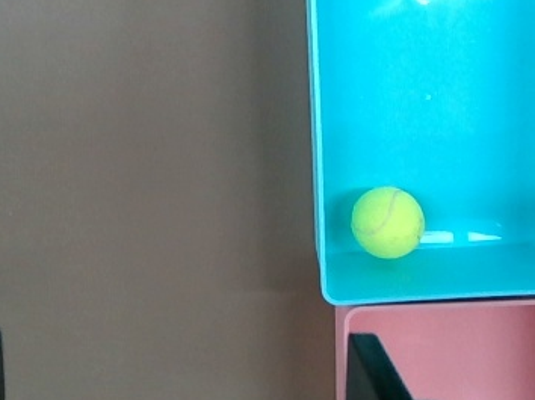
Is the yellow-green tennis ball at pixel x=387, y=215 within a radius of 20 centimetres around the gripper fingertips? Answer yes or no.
No
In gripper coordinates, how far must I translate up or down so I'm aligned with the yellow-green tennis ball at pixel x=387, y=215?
Down 5.5 centimetres
